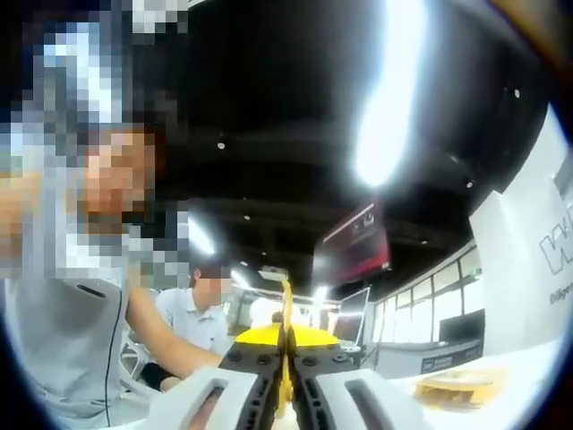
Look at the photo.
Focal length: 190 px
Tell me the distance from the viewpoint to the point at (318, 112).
Approximately 5.6 feet.
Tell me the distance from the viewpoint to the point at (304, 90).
Approximately 4.9 feet.
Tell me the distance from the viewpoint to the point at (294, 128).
Approximately 6.3 feet.
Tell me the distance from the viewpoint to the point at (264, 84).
Approximately 4.8 feet.
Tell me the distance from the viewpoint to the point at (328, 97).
Approximately 5.0 feet.
